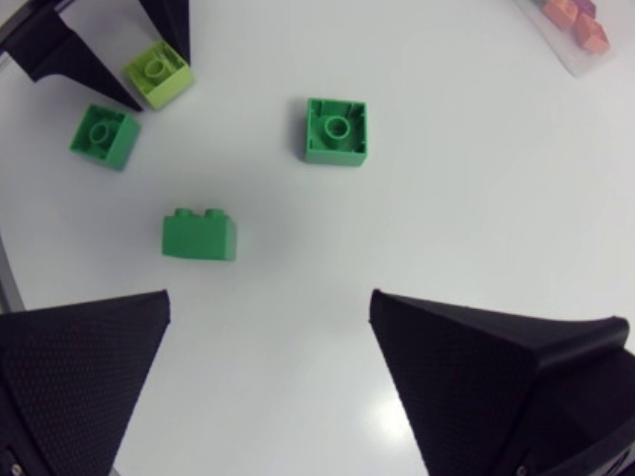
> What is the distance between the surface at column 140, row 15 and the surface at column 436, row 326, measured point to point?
It's about 27.4 centimeters.
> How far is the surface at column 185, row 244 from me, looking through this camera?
15.4 centimeters or so.
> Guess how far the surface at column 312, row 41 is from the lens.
That's 20.3 centimeters.
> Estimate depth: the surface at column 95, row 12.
Somewhere near 19.5 centimeters.
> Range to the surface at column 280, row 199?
It's roughly 19.1 centimeters from the lens.
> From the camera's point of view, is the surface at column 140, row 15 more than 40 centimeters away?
no
